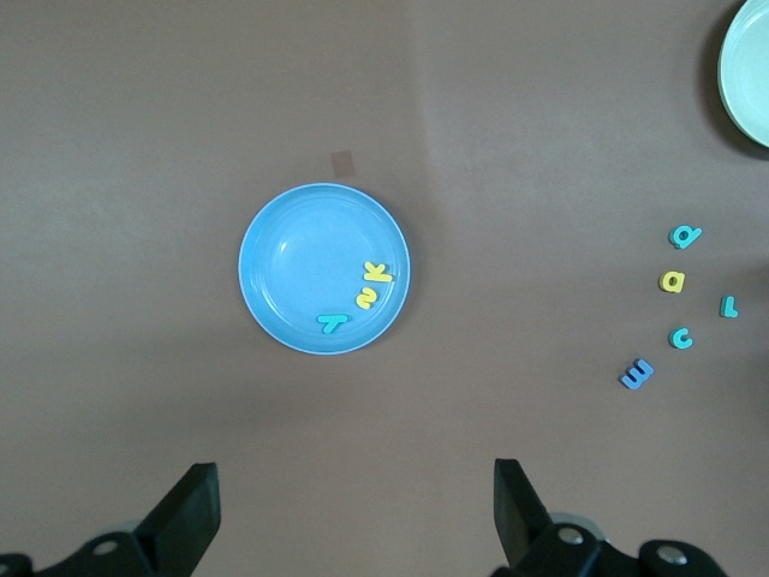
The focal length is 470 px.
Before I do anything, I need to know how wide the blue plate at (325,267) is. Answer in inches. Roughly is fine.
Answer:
8 inches.
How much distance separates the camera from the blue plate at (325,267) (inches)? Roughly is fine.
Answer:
22 inches.
